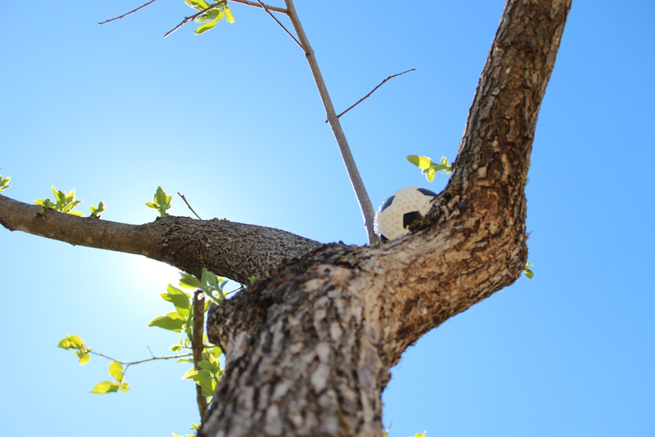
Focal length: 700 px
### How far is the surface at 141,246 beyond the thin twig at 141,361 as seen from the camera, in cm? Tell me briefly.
by 25.3 cm

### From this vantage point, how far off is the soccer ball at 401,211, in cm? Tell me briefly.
Depth: 102.3 cm.

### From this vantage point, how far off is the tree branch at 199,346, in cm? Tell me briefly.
I'd say 91.6 cm.

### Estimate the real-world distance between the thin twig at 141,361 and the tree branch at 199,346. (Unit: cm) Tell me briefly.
Just about 14.1 cm.

